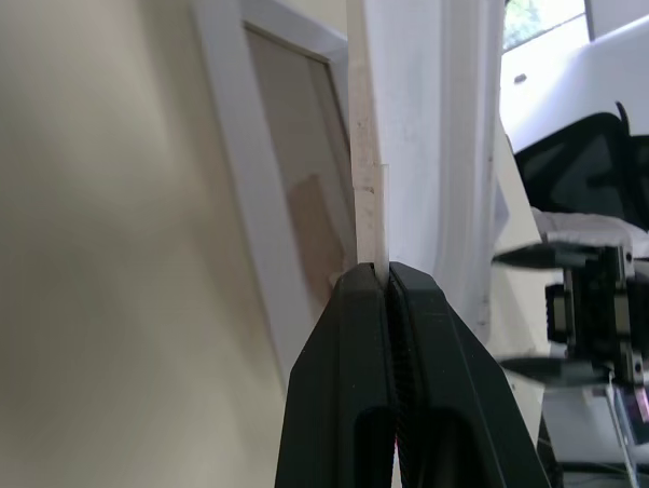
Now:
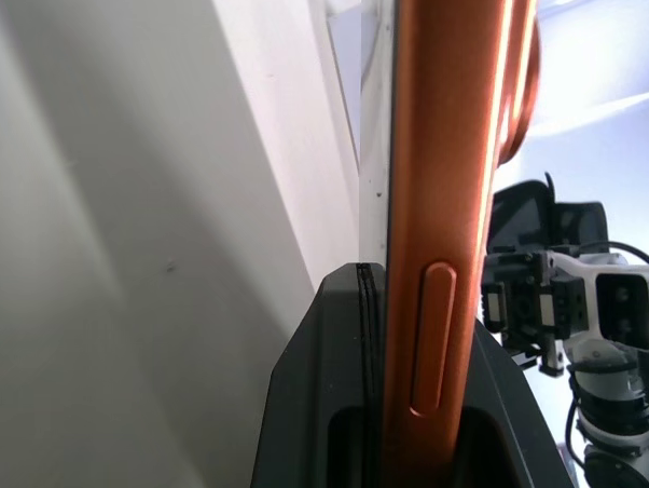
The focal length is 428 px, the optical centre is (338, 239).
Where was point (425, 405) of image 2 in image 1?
moved
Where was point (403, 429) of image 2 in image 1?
moved
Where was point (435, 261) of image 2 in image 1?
moved
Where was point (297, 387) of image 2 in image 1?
on the gripper
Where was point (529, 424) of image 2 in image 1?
on the gripper
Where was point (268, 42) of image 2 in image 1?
out of view
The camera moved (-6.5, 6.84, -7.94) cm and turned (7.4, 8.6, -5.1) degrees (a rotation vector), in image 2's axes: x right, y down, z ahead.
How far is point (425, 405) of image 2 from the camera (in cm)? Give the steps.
In image 1: it moved, so can't triangulate
Depth ≈ 5.6 cm
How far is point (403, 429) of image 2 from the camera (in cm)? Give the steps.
In image 1: it moved, so can't triangulate
Depth ≈ 5.7 cm
